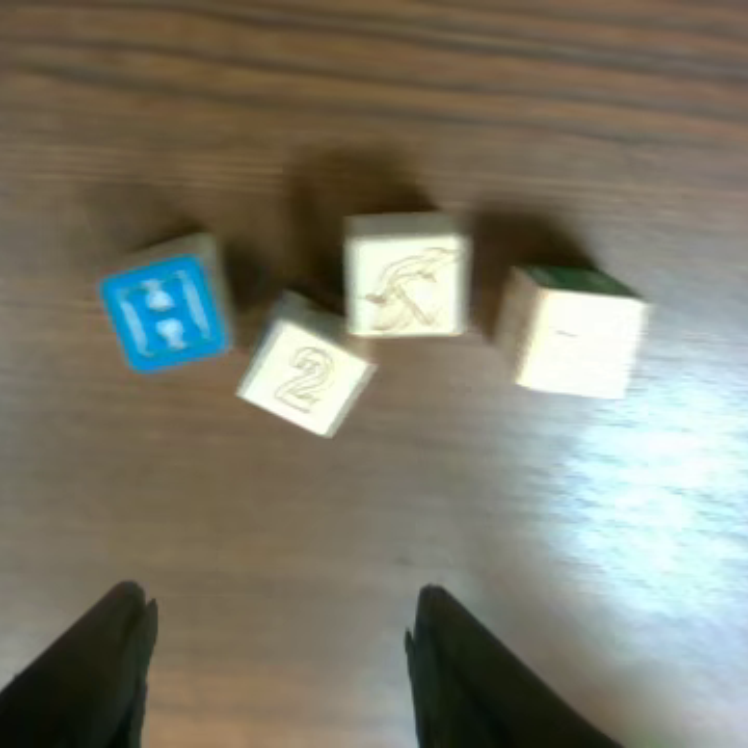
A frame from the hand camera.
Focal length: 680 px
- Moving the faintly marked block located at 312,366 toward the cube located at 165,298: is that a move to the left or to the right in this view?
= left
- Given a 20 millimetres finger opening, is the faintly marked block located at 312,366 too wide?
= yes
